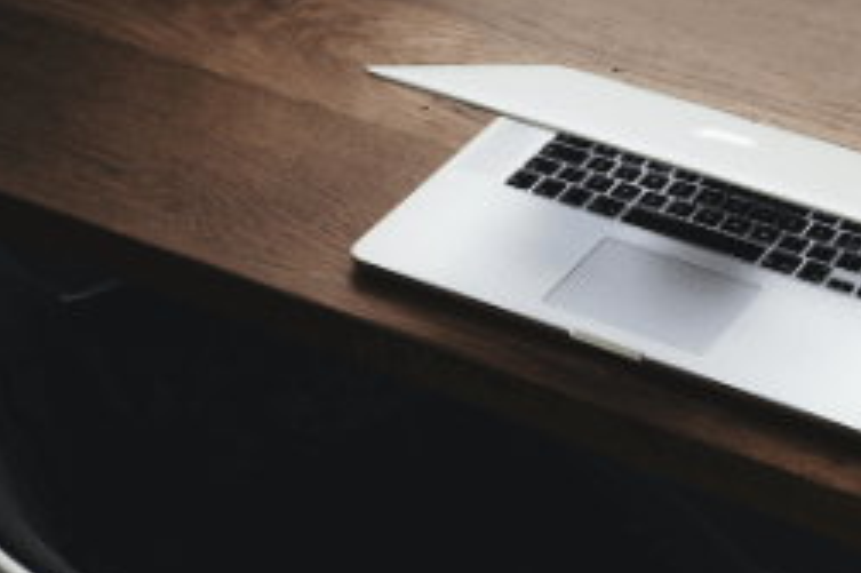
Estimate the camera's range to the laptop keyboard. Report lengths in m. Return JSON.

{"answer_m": 1.24}

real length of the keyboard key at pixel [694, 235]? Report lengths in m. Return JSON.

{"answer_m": 0.09}

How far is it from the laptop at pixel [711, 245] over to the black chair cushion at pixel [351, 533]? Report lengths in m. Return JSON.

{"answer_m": 0.31}

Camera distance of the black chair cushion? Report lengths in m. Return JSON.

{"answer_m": 1.34}

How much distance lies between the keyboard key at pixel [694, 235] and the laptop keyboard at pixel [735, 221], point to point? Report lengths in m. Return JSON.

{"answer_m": 0.03}

